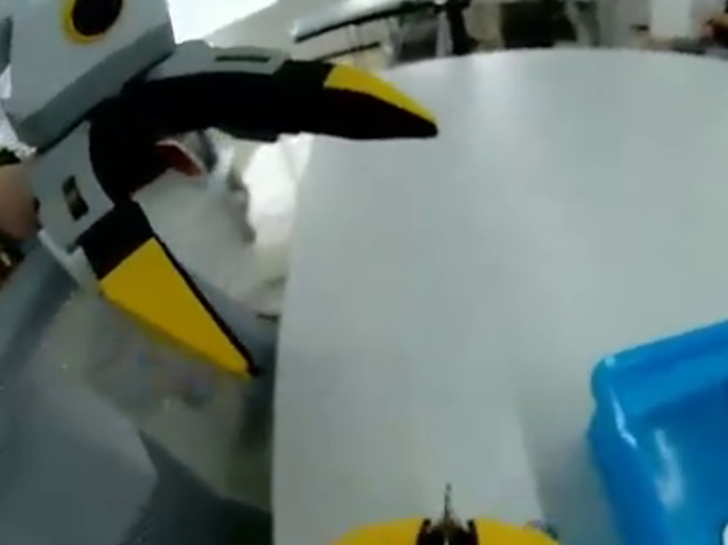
Prompt: the depth at the spot at [573, 451]?
Response: 16cm

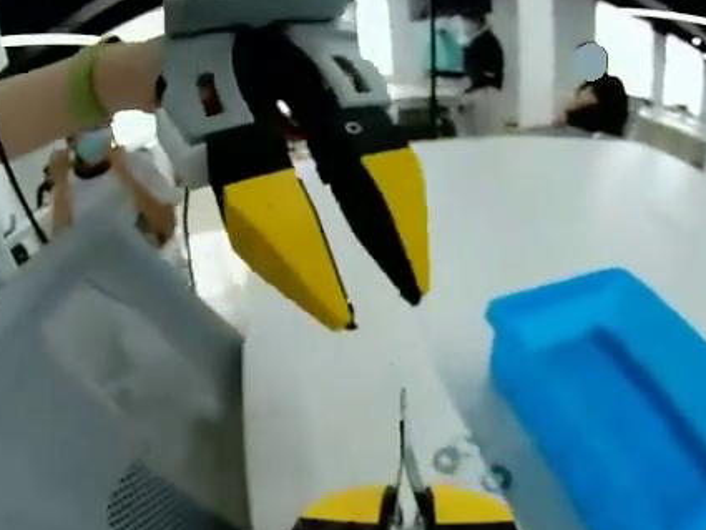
Prompt: the depth at the spot at [308, 40]?
Response: 12cm

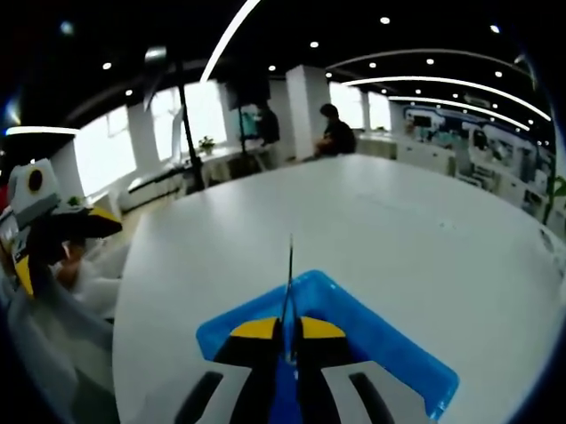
Prompt: the depth at the spot at [417, 128]?
Response: 377cm

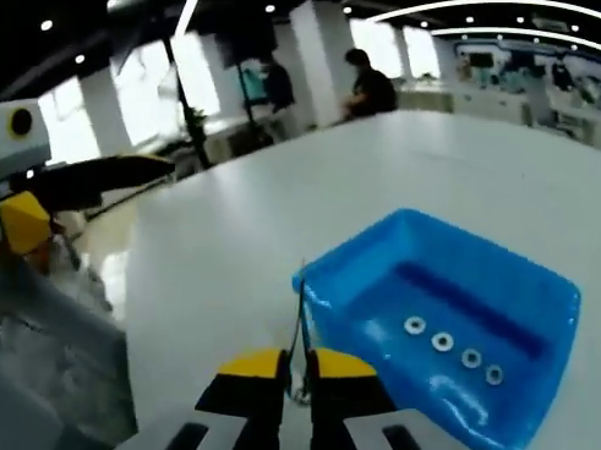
Prompt: the depth at the spot at [167, 303]?
Response: 24cm

